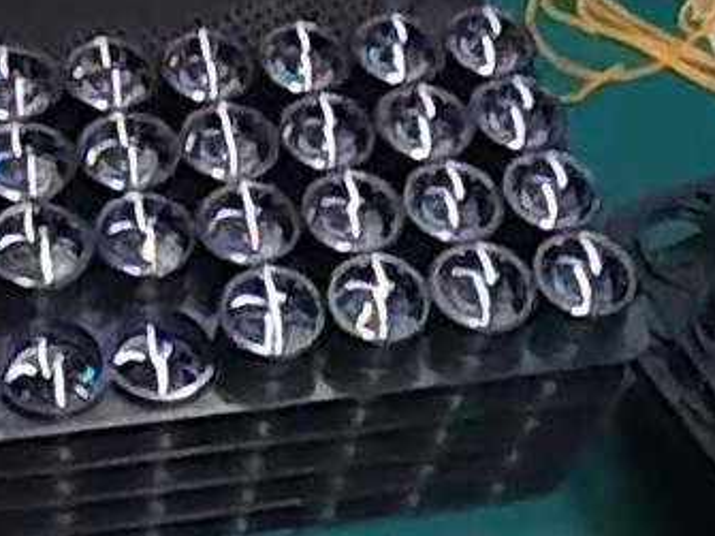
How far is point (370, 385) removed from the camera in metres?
0.325

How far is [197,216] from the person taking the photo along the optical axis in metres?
0.326

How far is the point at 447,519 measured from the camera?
15.29 inches

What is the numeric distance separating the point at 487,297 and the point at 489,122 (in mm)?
52

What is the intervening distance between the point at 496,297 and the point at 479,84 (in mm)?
62

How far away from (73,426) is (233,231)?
5.5 centimetres

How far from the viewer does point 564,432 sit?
0.372 m

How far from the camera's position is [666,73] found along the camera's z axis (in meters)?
0.496

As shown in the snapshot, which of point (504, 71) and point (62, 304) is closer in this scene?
point (62, 304)

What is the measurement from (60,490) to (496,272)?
0.109m

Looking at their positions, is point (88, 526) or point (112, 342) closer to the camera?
point (112, 342)

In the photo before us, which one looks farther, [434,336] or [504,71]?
[504,71]

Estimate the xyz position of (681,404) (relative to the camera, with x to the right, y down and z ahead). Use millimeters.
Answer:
(70, 30, 337)

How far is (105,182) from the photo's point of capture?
32.8 cm

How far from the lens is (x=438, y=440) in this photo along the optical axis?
351 millimetres

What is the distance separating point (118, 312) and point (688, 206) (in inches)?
5.51

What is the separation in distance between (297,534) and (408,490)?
32 millimetres

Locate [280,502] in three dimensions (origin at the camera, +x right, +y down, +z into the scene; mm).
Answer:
(-19, 58, 365)

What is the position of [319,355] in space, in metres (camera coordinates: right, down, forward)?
(-0.008, 0.019, 0.318)

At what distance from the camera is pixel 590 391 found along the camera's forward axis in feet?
1.178

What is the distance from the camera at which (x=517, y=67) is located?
36.5 cm
